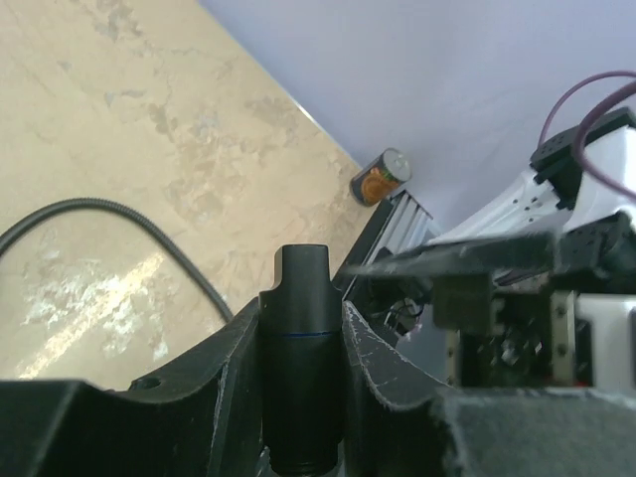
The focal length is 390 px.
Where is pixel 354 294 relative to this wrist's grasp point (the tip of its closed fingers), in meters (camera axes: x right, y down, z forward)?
(0.060, 0.068, 0.528)

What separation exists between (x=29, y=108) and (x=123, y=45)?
0.673ft

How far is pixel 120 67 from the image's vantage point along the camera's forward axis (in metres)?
0.612

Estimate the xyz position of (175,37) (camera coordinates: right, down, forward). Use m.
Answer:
(-0.275, -0.377, 0.707)

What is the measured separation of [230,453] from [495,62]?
29.46 inches

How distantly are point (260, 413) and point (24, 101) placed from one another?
59.0 cm

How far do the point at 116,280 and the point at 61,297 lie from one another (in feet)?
0.200

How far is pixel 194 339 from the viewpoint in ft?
1.650

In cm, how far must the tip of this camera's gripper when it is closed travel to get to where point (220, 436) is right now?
8.0

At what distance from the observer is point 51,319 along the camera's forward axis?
0.423 meters

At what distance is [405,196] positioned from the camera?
0.905 m

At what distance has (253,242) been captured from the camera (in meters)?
0.617

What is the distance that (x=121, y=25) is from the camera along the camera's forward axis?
2.121ft

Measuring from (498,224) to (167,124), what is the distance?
52.8 cm

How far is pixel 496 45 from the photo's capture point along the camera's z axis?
0.643 m

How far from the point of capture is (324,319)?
0.110m

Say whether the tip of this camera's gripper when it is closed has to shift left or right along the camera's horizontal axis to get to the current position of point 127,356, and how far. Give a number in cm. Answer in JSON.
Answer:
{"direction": "left", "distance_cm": 22.3}

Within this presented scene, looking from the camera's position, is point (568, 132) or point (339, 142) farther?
point (339, 142)

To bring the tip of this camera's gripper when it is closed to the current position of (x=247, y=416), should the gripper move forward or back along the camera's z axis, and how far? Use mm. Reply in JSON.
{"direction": "back", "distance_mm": 54}

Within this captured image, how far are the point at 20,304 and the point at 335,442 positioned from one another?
0.452 metres

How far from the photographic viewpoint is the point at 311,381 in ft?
0.346

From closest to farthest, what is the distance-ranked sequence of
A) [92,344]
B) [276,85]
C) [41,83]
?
[92,344], [41,83], [276,85]

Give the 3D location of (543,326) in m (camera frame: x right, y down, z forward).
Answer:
(0.124, 0.048, 0.218)

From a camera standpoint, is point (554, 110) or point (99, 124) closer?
point (99, 124)

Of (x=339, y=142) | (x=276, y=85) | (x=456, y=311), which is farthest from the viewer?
(x=339, y=142)

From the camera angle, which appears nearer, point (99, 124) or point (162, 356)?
point (162, 356)

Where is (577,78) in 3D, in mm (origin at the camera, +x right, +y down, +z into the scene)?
(410, -265, 620)
